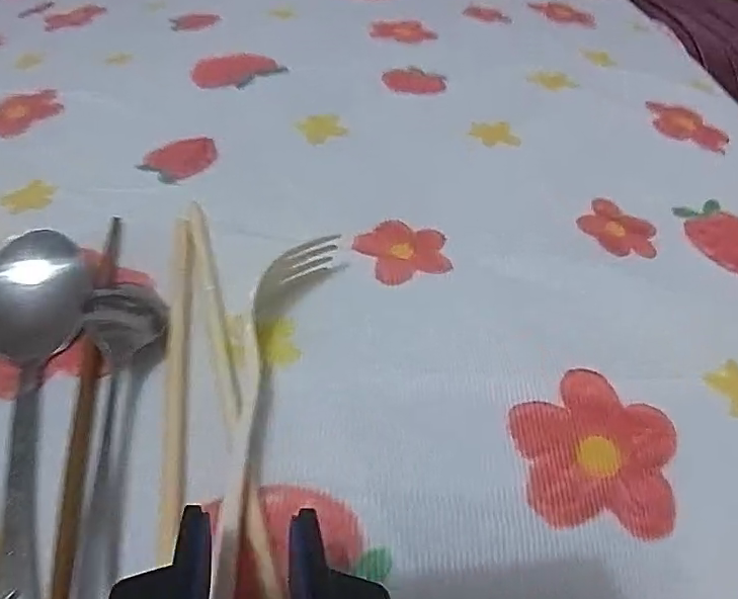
range to the spot at pixel 217,506 - 15.1cm
viewer distance to the pale fork located at 254,393 - 17.4cm
spatial distance the pale fork located at 254,393 to the spot at pixel 97,131 - 18.7cm
the pale chopstick located at 175,382 z-depth - 17.6cm
camera depth of the spot at pixel 589,363 - 19.3cm
extra depth of the spot at pixel 85,142 over the spot at pixel 263,353 - 8.9cm
depth at the spot at pixel 97,131 - 28.5cm
